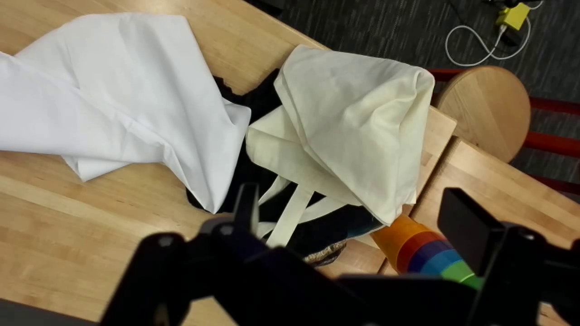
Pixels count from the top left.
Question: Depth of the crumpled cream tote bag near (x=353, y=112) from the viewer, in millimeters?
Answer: The crumpled cream tote bag near (x=353, y=112) has a depth from the camera of 369 mm.

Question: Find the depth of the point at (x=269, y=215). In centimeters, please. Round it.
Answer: From where the picture was taken, the point at (x=269, y=215) is about 45 cm away.

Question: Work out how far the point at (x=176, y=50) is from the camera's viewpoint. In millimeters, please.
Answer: Relative to the camera, the point at (x=176, y=50) sits at a depth of 492 mm.

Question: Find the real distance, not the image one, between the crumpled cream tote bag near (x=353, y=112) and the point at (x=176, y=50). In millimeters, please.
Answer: The crumpled cream tote bag near (x=353, y=112) and the point at (x=176, y=50) are 291 mm apart.

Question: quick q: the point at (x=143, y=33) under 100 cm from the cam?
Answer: Yes.

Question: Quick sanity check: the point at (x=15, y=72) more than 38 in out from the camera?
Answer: No.

